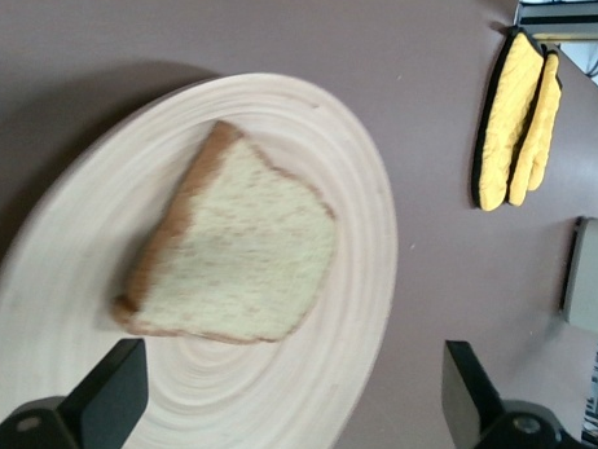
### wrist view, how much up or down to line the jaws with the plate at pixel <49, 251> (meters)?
From the hand camera's perspective, the plate at pixel <49, 251> is offset from the gripper centerline by 0.029 m up.

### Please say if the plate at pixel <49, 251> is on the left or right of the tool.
To line up with the plate at pixel <49, 251>, the gripper must shift left.

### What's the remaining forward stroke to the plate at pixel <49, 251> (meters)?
Counting only the direction the gripper points, the plate at pixel <49, 251> is ahead of the jaw tips by 0.044 m.

